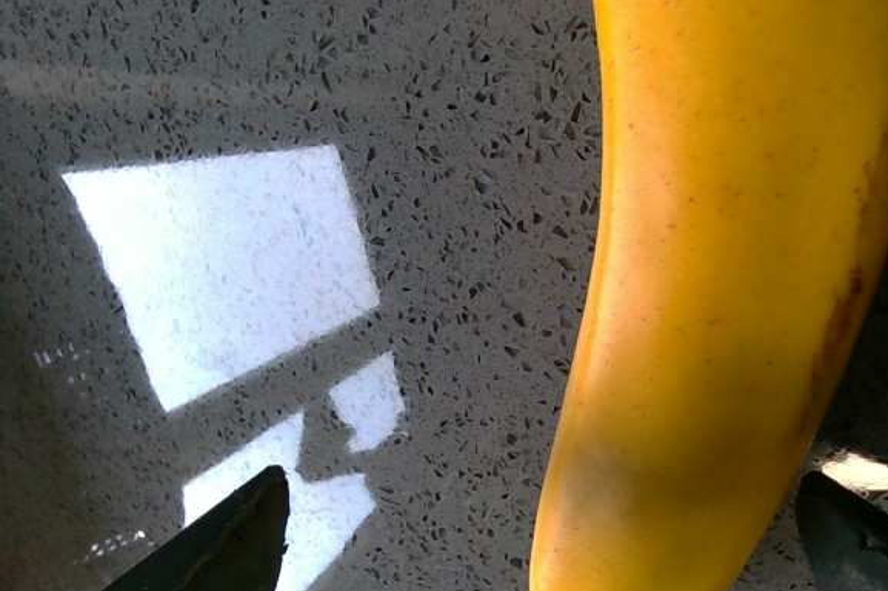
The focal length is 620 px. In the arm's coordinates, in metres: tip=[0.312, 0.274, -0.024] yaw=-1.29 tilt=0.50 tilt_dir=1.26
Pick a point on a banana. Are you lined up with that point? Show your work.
Banana: pixel (725, 283)
Going straight down, the gripper lands at: (540, 487)
Gap right in the image ≈ 0.025 m
Gap up in the image ≈ 0.036 m
Image right, in the arm's axes = (cos(yaw), sin(yaw)) = (cos(-1.29), sin(-1.29)) = (0.277, -0.961)
Image up, in the arm's axes = (-sin(yaw), cos(yaw)) = (0.961, 0.277)
Move = gap right × image right + gap up × image up = 0.025 × (0.277, -0.961) + 0.036 × (0.961, 0.277) = (0.042, -0.014) m
Target = tip + move = (0.312, 0.274) + (0.042, -0.014) = (0.354, 0.260) m
Distance to move = √(0.042² + (-0.014)²) = 0.044 m
Lined up (within 0.02 m)? 0.044 ≥ 0.02, so no
